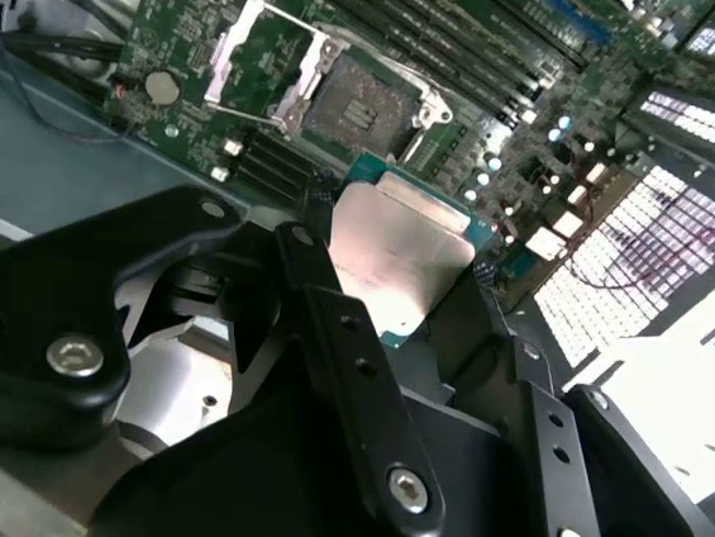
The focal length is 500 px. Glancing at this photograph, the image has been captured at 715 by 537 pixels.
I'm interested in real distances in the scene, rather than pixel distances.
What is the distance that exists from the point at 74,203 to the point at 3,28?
12.6cm

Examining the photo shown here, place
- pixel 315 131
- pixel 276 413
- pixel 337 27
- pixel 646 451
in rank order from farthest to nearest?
pixel 315 131, pixel 337 27, pixel 646 451, pixel 276 413

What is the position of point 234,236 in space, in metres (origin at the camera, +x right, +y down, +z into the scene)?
(-0.026, -0.007, 0.105)

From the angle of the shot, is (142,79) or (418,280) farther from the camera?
(142,79)

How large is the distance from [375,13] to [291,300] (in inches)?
10.09

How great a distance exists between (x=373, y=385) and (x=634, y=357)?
0.728 ft

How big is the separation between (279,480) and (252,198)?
0.302 meters

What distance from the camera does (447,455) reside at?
7.9cm

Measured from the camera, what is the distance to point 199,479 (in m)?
0.058

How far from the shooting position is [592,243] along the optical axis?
31.9 centimetres

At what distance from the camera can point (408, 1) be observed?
0.956 ft

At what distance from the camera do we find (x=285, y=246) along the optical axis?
4.06 inches

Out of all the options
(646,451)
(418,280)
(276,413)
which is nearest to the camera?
(276,413)

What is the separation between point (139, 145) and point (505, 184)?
0.246m

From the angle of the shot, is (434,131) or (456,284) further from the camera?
(434,131)

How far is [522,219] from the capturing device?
1.174 feet

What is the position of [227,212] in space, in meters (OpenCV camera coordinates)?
(-0.028, -0.012, 0.107)

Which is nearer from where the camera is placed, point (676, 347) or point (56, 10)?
point (676, 347)

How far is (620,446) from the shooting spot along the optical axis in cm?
9.7

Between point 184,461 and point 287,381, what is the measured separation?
0.029 meters

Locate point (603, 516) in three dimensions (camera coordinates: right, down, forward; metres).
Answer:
(0.047, 0.047, 0.094)

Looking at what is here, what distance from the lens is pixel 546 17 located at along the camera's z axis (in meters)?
0.296

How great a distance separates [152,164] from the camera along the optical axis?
1.066ft
